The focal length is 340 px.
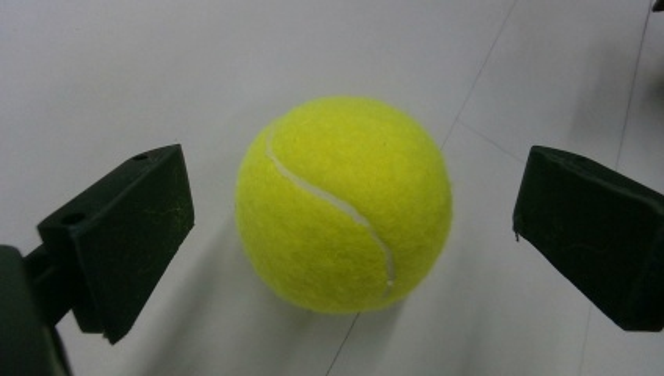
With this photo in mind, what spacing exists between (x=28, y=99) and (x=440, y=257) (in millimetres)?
175

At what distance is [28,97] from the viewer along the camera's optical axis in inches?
5.10

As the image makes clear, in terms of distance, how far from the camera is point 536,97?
20.0 cm

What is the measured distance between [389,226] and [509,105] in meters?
0.153

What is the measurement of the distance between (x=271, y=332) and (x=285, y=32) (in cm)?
14.2

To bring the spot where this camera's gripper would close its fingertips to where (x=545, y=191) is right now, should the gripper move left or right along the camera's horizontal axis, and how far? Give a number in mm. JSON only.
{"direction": "right", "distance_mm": 47}

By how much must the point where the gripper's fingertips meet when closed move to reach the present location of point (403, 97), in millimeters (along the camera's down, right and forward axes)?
(-42, 32, 67)

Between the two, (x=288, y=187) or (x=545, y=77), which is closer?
(x=288, y=187)

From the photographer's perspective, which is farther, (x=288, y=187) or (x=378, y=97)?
(x=378, y=97)

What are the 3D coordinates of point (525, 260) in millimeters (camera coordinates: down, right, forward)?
(33, 88, 154)

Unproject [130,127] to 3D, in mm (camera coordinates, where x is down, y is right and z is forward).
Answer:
(-24, -80, 135)

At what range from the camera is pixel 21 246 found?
110mm

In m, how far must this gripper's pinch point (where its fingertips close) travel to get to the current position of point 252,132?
0.058

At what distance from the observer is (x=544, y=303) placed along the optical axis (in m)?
0.147

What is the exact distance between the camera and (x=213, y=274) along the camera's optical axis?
0.396ft

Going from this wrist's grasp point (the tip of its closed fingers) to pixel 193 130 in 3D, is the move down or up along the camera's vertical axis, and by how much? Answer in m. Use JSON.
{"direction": "up", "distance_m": 0.019}

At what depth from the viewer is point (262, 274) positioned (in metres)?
0.095

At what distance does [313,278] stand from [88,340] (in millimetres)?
79

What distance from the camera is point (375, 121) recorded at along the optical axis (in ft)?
0.283

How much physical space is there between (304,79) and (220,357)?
12.4 cm

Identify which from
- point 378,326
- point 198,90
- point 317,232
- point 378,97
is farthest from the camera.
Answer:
point 378,97

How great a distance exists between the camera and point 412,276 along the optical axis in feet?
0.295

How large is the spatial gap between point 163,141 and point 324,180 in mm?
90

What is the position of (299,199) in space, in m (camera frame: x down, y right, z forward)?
(0.003, -0.007, 0.078)

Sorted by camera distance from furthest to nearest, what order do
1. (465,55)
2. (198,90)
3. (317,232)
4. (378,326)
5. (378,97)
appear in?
(465,55)
(378,97)
(198,90)
(378,326)
(317,232)

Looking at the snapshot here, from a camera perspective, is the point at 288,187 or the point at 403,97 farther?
the point at 403,97

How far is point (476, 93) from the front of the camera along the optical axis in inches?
7.48
